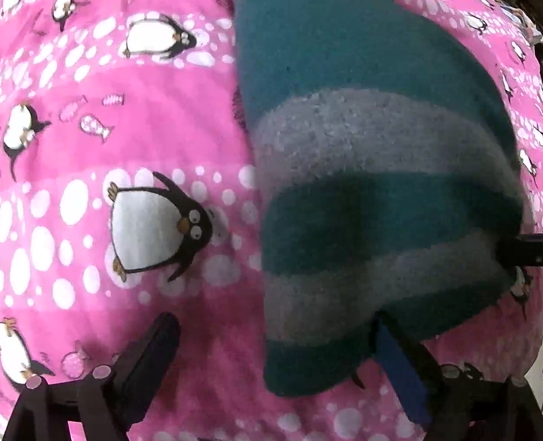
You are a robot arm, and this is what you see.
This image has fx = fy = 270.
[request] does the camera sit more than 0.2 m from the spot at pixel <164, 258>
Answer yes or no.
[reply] No
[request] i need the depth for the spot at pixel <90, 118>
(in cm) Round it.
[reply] 12 cm
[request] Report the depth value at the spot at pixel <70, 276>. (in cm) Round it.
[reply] 10 cm
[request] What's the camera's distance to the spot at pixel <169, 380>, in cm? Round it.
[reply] 11 cm
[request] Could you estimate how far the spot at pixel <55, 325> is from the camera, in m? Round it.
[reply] 0.09 m
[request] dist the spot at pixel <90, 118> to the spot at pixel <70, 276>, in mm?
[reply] 86 mm
